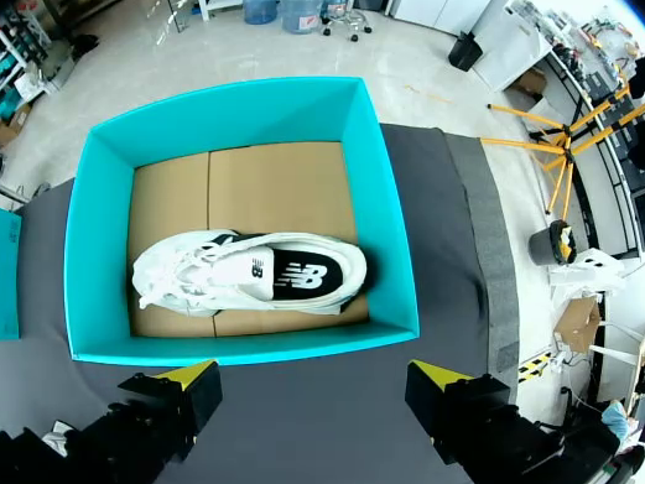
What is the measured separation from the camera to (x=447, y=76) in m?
1.586

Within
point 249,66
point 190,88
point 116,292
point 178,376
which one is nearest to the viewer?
point 178,376

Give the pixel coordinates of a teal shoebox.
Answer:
[248,343]

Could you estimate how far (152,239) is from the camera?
333 millimetres

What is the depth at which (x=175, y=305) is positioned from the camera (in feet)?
0.870

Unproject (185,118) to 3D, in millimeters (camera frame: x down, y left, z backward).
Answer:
(-168, 177, -280)

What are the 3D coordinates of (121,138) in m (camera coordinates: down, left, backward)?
(-0.158, 0.280, -0.267)

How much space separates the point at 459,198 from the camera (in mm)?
411

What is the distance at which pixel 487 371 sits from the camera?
1.143ft

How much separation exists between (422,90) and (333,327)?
1771mm

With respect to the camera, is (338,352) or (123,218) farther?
(123,218)

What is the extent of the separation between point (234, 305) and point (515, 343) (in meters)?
0.492

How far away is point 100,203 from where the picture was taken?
26.0 cm

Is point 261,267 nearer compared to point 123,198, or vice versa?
point 261,267

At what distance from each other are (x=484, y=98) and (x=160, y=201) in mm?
2310

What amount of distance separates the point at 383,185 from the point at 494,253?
0.296 metres

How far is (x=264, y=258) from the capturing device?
26.0 centimetres

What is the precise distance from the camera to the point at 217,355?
199mm
